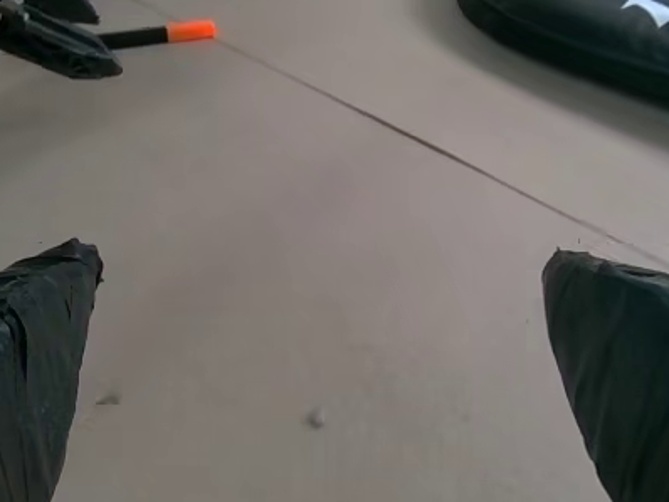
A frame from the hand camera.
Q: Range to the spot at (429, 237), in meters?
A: 0.309 meters
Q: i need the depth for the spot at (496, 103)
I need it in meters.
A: 0.386 meters
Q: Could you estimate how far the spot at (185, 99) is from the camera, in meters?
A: 0.372 meters
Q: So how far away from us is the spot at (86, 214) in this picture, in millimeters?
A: 303 millimeters
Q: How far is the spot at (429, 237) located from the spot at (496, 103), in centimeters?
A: 12.1 centimeters
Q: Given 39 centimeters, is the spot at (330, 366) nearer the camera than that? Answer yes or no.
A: yes
